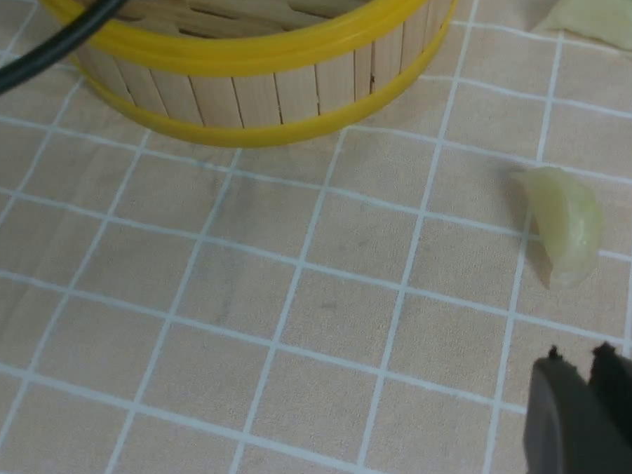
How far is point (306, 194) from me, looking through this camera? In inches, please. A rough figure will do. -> 12 in
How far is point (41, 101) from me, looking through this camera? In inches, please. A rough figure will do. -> 14 in
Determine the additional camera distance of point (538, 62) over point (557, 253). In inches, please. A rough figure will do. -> 2 in
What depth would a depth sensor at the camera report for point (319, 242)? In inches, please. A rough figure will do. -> 12 in
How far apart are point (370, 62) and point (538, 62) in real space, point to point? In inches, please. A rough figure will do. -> 4 in
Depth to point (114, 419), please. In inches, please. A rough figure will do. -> 11 in
